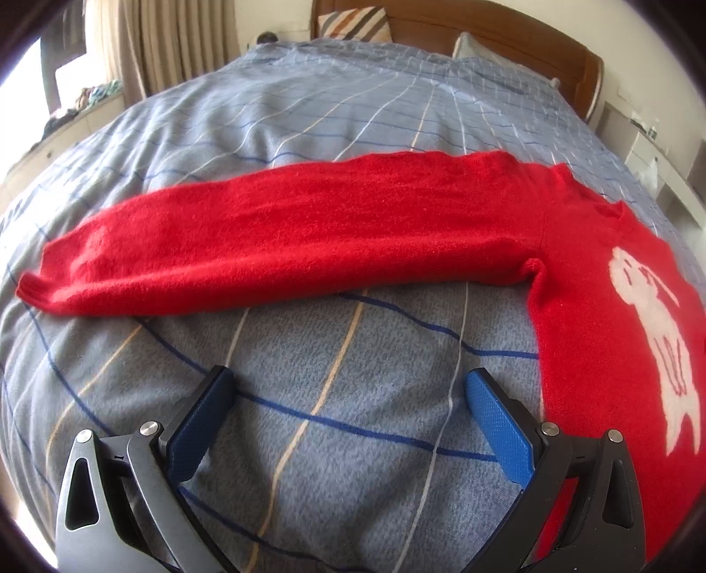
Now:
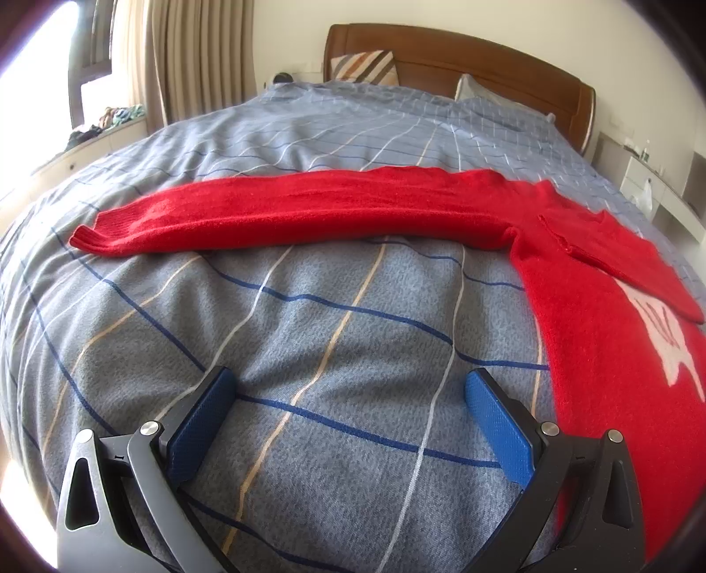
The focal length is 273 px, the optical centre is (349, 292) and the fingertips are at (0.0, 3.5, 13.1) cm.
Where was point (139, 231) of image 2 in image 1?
[76, 280]
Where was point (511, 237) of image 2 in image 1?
[532, 273]
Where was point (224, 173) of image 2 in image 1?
[168, 178]
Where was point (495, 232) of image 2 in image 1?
[512, 264]
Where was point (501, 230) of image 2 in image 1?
[519, 261]
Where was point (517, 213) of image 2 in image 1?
[536, 217]
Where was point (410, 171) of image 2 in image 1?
[403, 159]
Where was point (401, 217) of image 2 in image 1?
[388, 255]
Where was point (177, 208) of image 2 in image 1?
[112, 244]
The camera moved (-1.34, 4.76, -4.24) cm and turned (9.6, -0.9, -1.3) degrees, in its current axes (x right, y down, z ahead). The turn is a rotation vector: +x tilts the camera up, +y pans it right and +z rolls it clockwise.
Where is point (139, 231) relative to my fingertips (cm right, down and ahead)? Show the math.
In image 1: (76, 280)
Lens distortion: too large to triangulate
Depth: about 14.4 cm
Right of the camera: about -14.5 cm
Down from the camera: about -4.2 cm
Offset = (right, down, depth) - fingertips = (-14.5, -4.2, 14.4) - (0.0, 3.5, 13.1) = (-14.5, -7.7, 1.3) cm
Would closing now pinch that exact spot? no
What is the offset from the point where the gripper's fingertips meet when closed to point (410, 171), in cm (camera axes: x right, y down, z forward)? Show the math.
In image 1: (403, 159)
Lens distortion: significant, but it mostly cancels in the depth
With the camera's turn undone = (403, 159) rotated by (-9.6, 0.9, 1.3) degrees = (406, 213)
Disparity in y = 213 - 171 = 42 px
Pixels from centre = 213 - 292 = -79 px
Depth = (focal length * move down - pixels from centre * move ahead) / disparity = (273 * 4.76 - (-79) * (-4.24)) / 42 = (1299.48 - 334.96) / 42 = 964.52 / 42 = 23.0 cm
Right of the camera: about 5.7 cm
Down from the camera: about -11.2 cm
Offset = (right, down, depth) - fingertips = (5.7, -11.2, 23.0) - (0.0, 3.5, 13.1) = (5.7, -14.7, 9.9) cm
Would closing now pinch that exact spot? no
